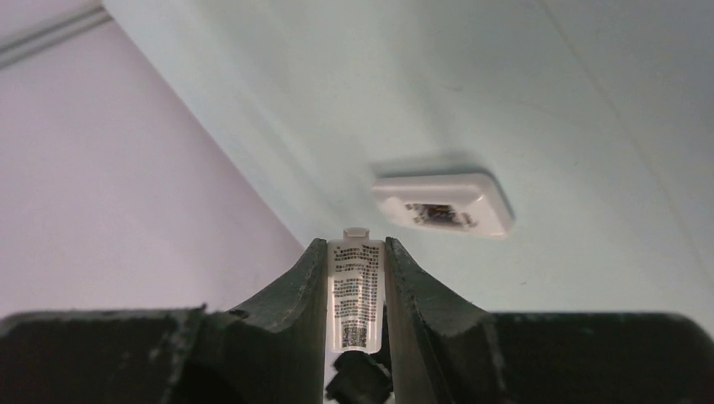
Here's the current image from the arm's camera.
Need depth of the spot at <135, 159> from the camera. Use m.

0.730 meters.

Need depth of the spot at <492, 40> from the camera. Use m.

0.170 meters.

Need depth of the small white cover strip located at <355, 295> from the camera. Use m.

0.147 meters.

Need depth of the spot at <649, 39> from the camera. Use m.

0.128 meters.

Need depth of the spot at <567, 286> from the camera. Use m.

0.246 meters.

